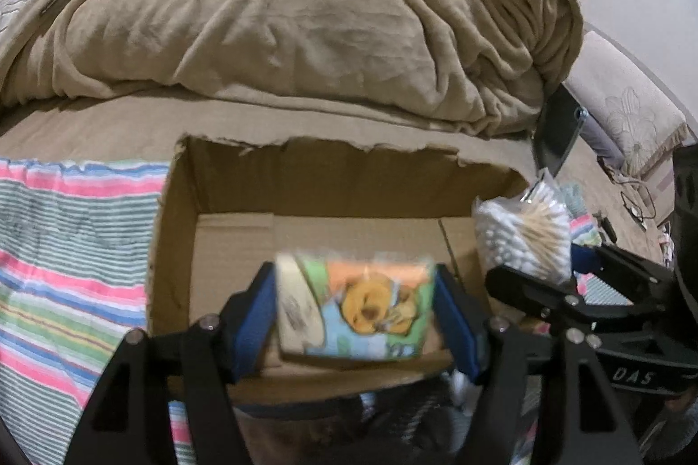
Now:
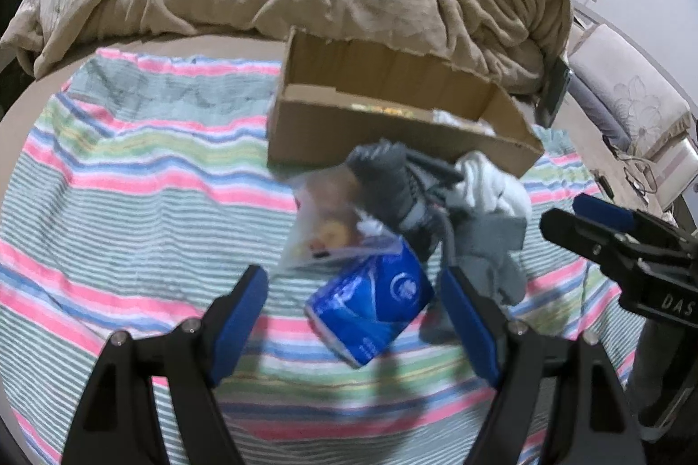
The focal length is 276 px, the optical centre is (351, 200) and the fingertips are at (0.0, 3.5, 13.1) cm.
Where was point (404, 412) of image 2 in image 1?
out of view
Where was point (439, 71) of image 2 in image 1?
[439, 167]
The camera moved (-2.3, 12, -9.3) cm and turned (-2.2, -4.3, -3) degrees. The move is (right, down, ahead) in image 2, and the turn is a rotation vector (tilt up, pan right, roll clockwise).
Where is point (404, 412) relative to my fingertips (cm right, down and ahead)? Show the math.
Same point in image 1: out of view, so can't triangulate
Depth by eye: about 14.7 cm
Right of the camera: about 3.7 cm
Down from the camera: about 14.8 cm
From the fingertips = (right, down, depth) - fingertips = (3.7, 14.8, 14.7) - (0.0, 3.5, 13.1) = (3.7, 11.3, 1.6) cm
Between the fingers? no
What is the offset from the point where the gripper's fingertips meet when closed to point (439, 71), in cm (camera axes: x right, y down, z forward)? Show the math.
Same point in image 1: (439, 167)
Lens distortion: too large to triangulate
Depth by eye: about 27.5 cm
Right of the camera: about 9.9 cm
Down from the camera: about -14.5 cm
From the fingertips = (right, down, depth) - fingertips = (9.9, -14.5, 27.5) - (0.0, 3.5, 13.1) = (9.9, -18.0, 14.4) cm
Between the fingers? no
